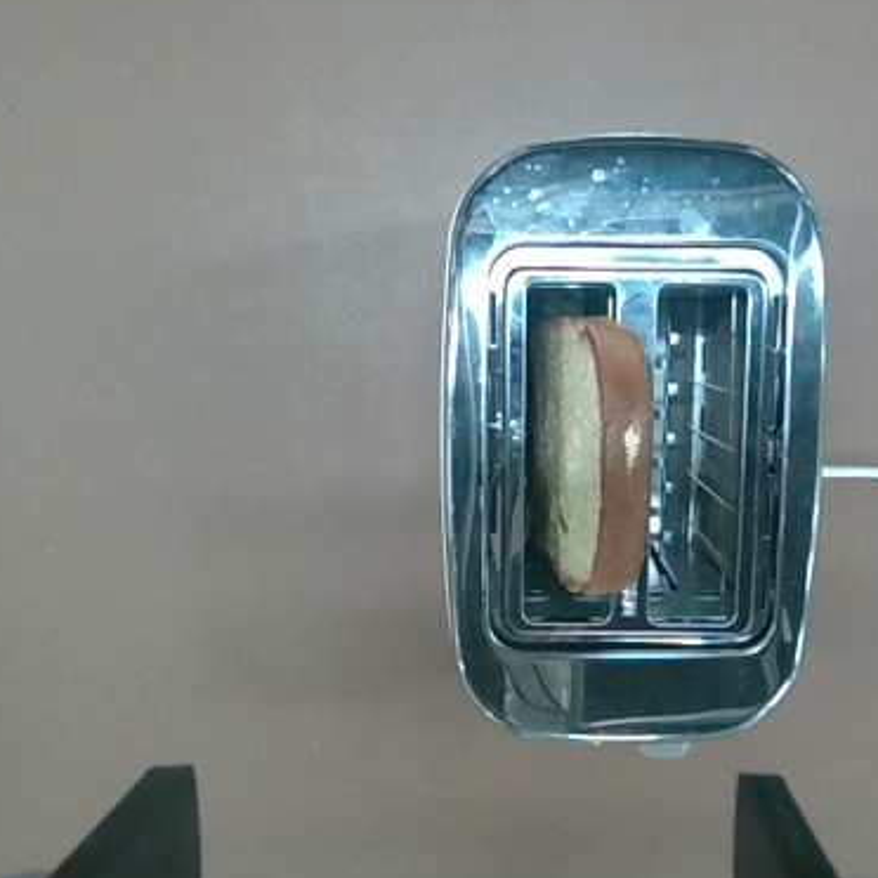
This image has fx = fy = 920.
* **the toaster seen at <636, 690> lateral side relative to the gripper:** right
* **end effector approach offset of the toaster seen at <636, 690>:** 21.1 cm
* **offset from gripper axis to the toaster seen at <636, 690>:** right 5.4 cm / down 6.1 cm
